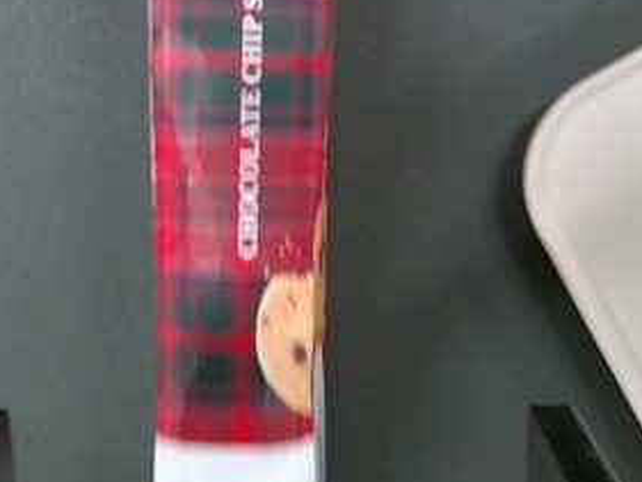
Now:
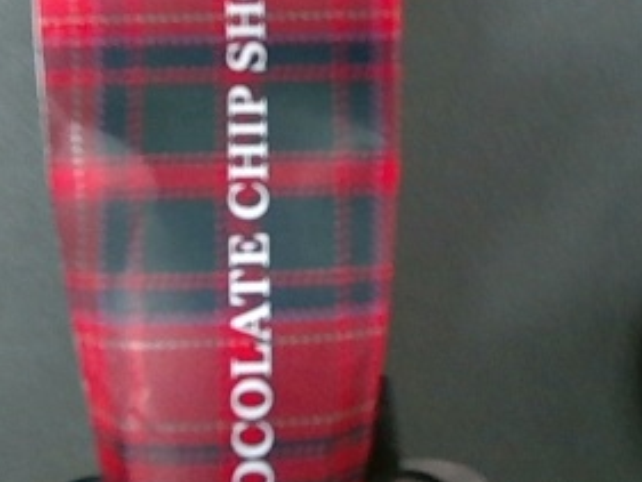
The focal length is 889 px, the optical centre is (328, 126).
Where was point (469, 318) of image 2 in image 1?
[379, 170]
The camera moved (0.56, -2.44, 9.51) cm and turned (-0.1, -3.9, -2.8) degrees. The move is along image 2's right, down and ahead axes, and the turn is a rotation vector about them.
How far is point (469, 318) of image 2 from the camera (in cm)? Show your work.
Same point in image 1: (379, 170)
Lens distortion: small
With the camera's turn undone = (379, 170) rotated by (0.1, 3.9, 2.8) degrees = (438, 173)
Disparity in y = 173 − 318 = -145 px
Pixels from centre = 173 − 126 = 47 px
Depth = (focal length × move down − pixels from centre × move ahead) ÷ disparity = (889 × (-2.44) − 47 × 9.51) ÷ (-145) = (-2169.16 − 446.97) ÷ (-145) = -2616.13 ÷ (-145) = 18.0 cm
